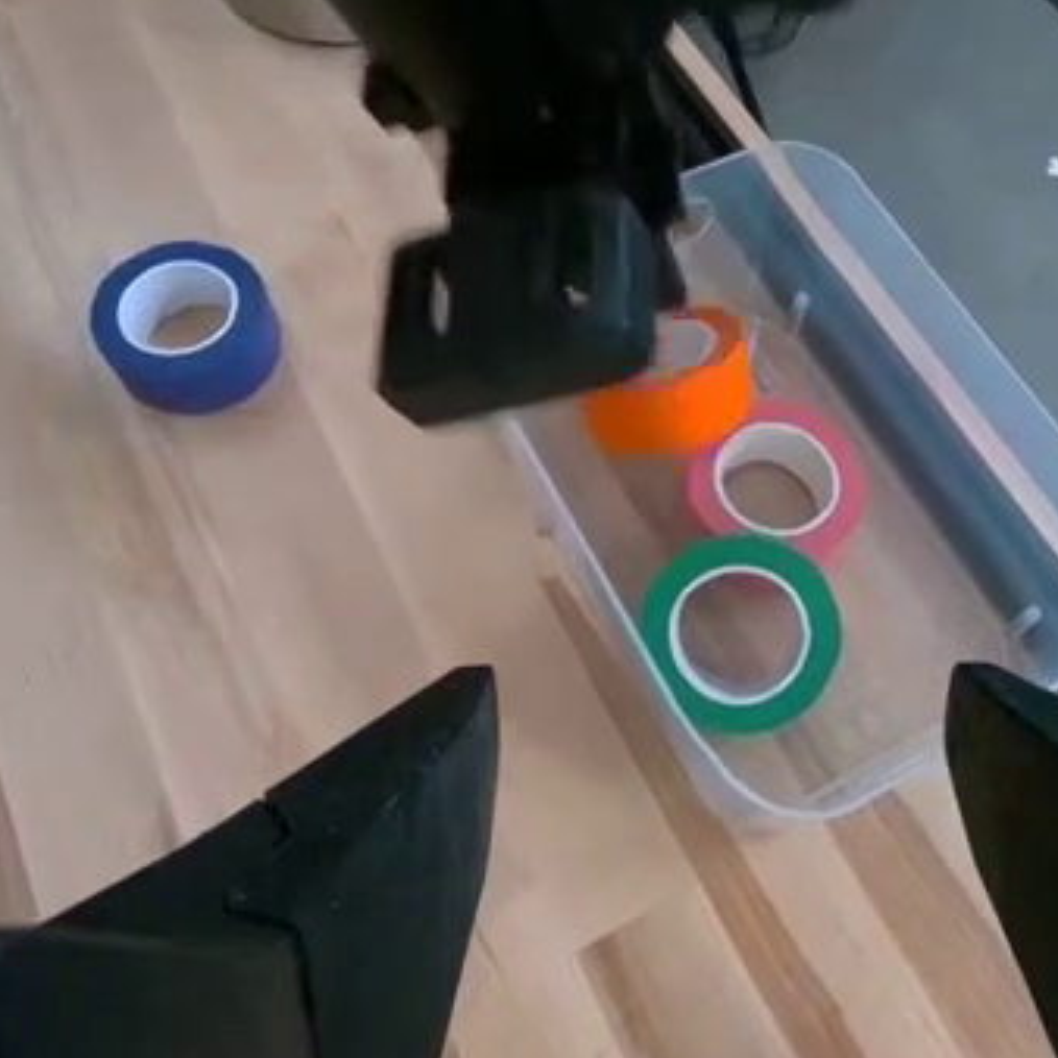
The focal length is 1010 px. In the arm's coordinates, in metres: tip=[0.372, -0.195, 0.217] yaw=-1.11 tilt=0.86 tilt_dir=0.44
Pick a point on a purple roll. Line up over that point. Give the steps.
Purple roll: at (186, 320)
Where the gripper would land: (653, 949)
Offset right in the image ≈ -0.180 m
Offset up in the image ≈ 0.216 m
Image right, in the arm's axes = (cos(yaw), sin(yaw)) = (cos(-1.11), sin(-1.11)) = (0.445, -0.896)
Image up, in the arm's axes = (-sin(yaw), cos(yaw)) = (0.896, 0.445)
Move = offset right * image right + offset up * image up = -0.180 * (0.445, -0.896) + 0.216 * (0.896, 0.445) = (0.113, 0.257) m
Goal = tip + move = (0.372, -0.195) + (0.113, 0.257) = (0.485, 0.062) m
Length of the move = sqrt(0.113^2 + 0.257^2) = 0.281 m
Lined up before moving (within 0.02 m)? 0.281 >= 0.02, so no
